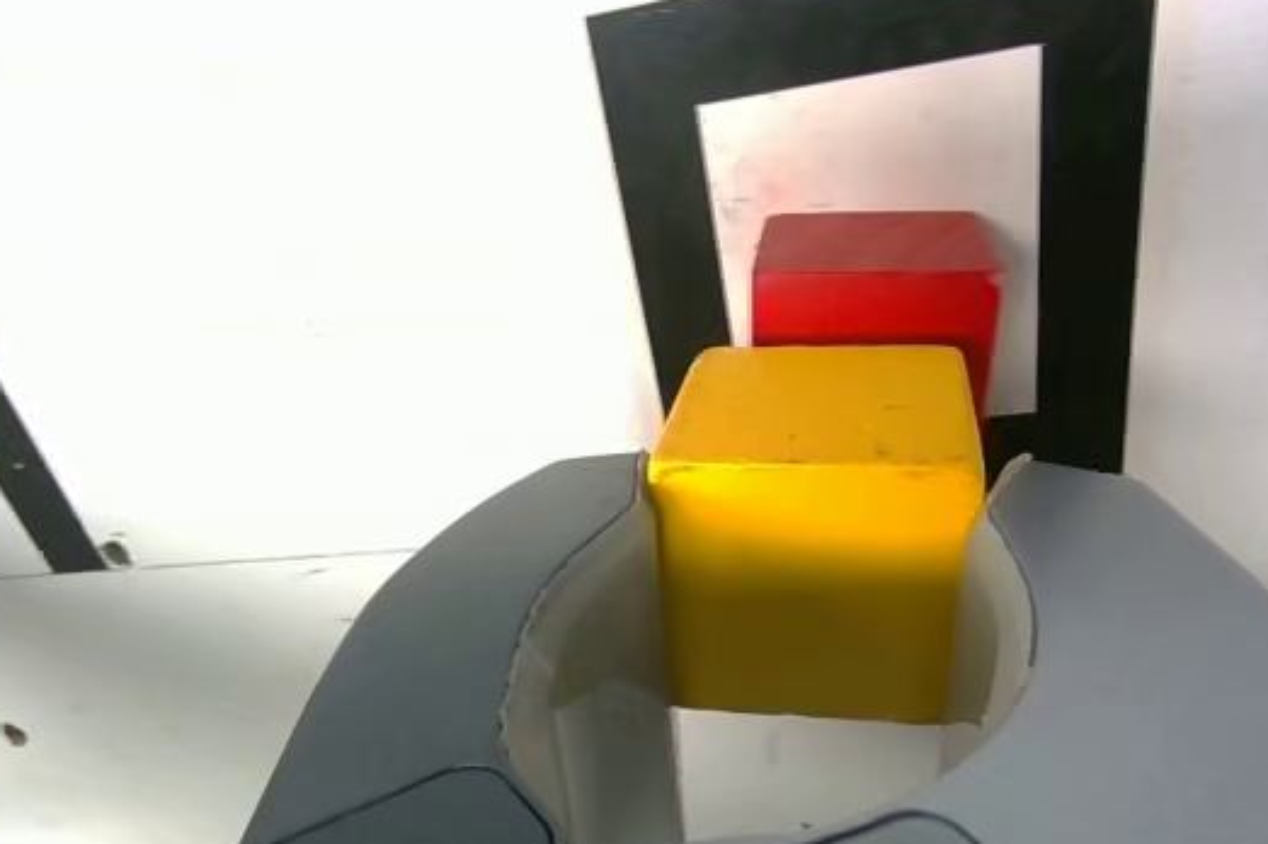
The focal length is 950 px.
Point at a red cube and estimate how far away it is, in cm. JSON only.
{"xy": [844, 277], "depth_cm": 15.3}
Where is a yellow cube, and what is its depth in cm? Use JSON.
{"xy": [813, 471], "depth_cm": 11.0}
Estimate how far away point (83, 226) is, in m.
0.213
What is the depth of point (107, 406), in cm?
23.9
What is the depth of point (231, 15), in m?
0.184
